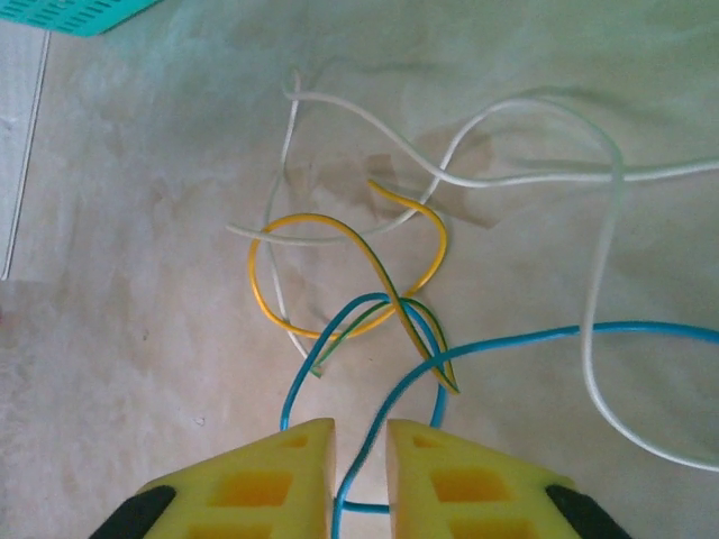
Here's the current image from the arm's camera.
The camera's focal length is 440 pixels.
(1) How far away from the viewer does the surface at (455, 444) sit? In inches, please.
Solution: Approx. 3.0in.
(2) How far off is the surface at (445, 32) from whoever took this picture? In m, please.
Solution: Approx. 0.123m.
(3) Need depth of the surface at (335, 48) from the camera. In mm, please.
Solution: Approx. 149mm.
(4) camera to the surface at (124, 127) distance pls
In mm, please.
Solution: Approx. 243mm.
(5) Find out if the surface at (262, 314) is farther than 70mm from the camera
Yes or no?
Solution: Yes.
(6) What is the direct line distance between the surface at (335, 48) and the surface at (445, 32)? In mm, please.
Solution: Approx. 42mm.
